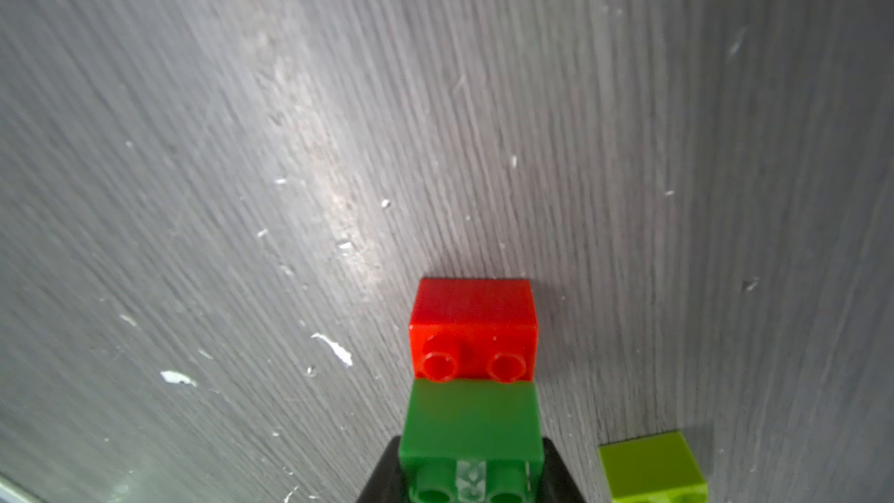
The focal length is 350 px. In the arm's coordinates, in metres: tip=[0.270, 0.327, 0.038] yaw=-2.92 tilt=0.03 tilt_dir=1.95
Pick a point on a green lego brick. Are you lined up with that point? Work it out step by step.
Green lego brick: pixel (472, 444)
Going straight down, the gripper lands at: (484, 454)
Offset right in the picture ≈ -0.002 m
Offset up in the picture ≈ 0.018 m
Picture right, in the arm's axes = (cos(yaw), sin(yaw)) = (cos(-2.92), sin(-2.92)) = (-0.976, -0.220)
Picture up, in the arm's axes = (-sin(yaw), cos(yaw)) = (0.220, -0.976)
Move = offset right × picture right + offset up × picture up = -0.002 × (-0.976, -0.220) + 0.018 × (0.220, -0.976) = (0.006, -0.017) m
Target = tip + move = (0.270, 0.327) + (0.006, -0.017) = (0.276, 0.310) m
Distance to move = √(0.006² + (-0.017)²) = 0.018 m
Lined up (within 0.02 m)? 0.018 < 0.02, so yes
